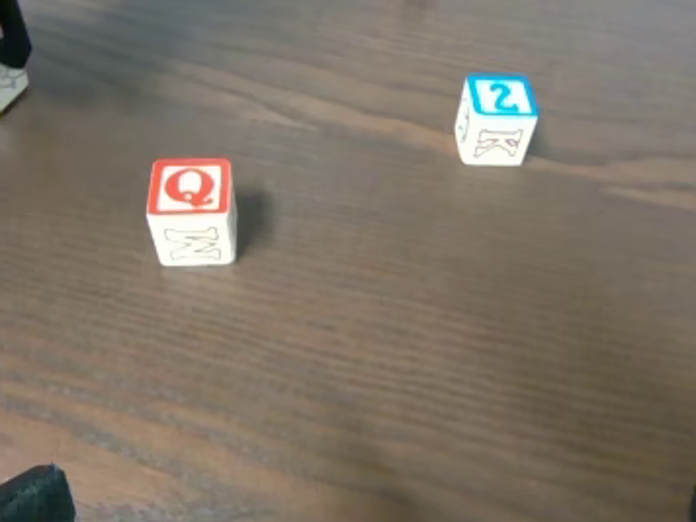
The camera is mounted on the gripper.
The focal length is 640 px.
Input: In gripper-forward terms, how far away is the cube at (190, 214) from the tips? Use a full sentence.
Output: The cube at (190, 214) lies ahead of the gripper tips, along the gripper axis, by 5.9 in.
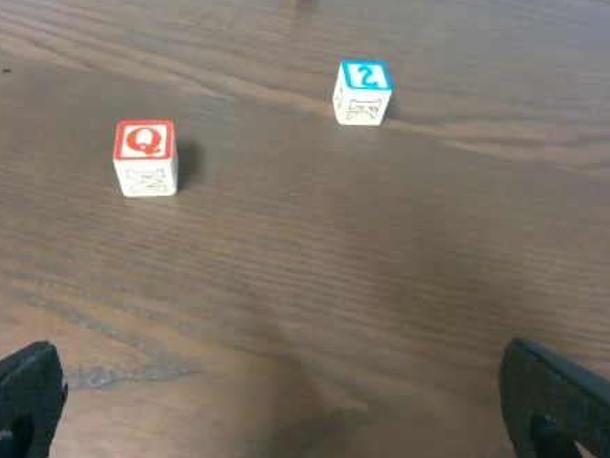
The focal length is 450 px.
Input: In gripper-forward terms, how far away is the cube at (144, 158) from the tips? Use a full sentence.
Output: The cube at (144, 158) lies ahead of the gripper tips, along the gripper axis, by 5.9 in.
